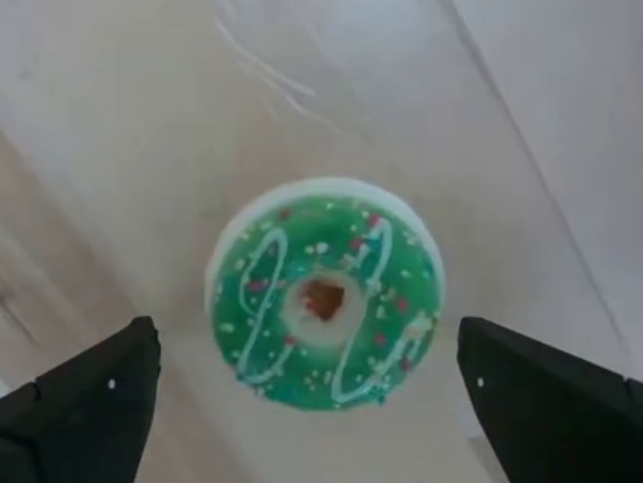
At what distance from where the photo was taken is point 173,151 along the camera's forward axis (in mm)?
105

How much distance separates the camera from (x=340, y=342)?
0.101m

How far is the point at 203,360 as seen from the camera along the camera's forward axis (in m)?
0.116

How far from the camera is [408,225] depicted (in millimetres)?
102

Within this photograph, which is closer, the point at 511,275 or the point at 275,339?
the point at 275,339

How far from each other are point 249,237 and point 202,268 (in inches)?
0.86

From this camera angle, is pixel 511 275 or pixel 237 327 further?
pixel 511 275

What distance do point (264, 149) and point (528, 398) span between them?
70 millimetres

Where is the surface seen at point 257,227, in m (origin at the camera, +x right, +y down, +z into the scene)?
(-0.013, -0.003, 0.096)

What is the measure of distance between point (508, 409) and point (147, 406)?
0.067 m

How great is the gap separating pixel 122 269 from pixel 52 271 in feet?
0.054

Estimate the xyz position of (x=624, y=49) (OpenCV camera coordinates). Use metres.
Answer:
(0.063, -0.040, 0.111)

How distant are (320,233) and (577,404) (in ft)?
0.161

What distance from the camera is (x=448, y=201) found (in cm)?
11.4

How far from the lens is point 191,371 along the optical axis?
116 mm

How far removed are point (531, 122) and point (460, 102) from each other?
16 mm

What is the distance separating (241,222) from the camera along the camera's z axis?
10.7 centimetres

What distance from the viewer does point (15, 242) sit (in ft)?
0.347

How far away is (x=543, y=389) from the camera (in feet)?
0.270

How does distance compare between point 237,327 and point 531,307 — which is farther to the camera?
point 531,307

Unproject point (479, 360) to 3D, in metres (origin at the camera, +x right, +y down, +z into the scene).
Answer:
(0.031, 0.024, 0.100)
